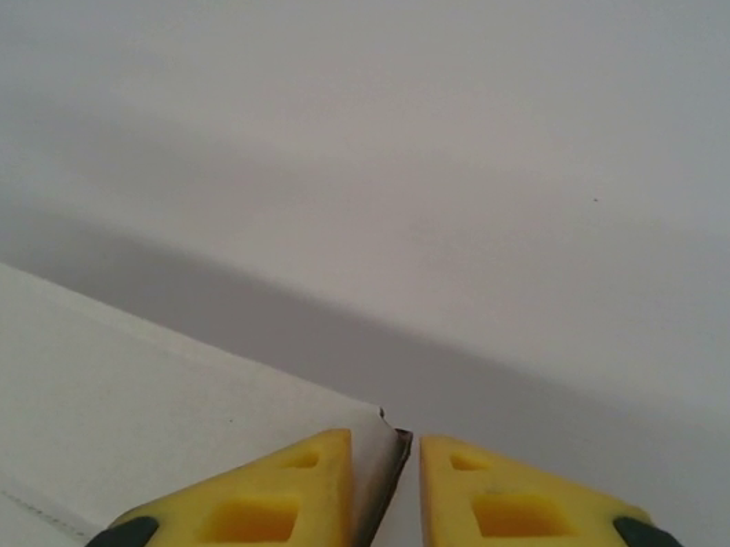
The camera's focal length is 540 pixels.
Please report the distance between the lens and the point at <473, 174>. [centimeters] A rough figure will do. 25 centimeters
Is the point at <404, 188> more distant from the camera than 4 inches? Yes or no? yes
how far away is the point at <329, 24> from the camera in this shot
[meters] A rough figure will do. 0.34 meters
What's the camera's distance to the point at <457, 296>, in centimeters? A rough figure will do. 21 centimeters
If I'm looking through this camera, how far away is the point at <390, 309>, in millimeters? 218 millimeters
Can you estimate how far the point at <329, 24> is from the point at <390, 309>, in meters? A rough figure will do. 0.22 meters
